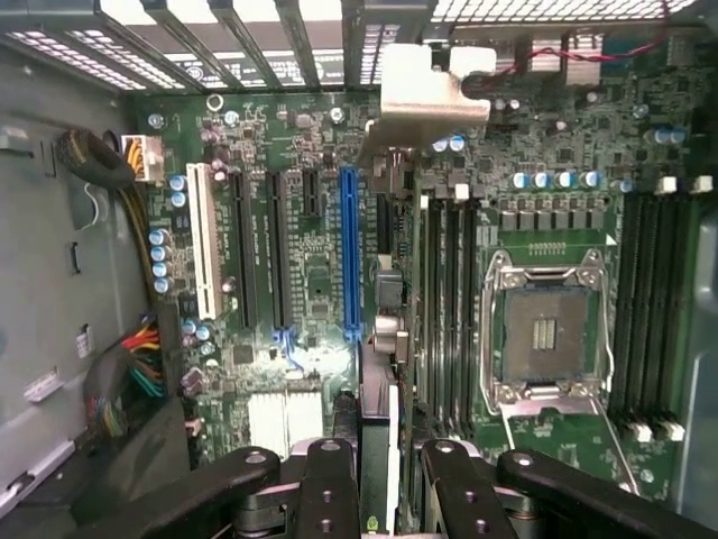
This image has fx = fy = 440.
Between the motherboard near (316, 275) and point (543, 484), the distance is 18.2cm.
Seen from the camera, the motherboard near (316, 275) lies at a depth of 25.8cm.
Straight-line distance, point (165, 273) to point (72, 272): 5.5cm.
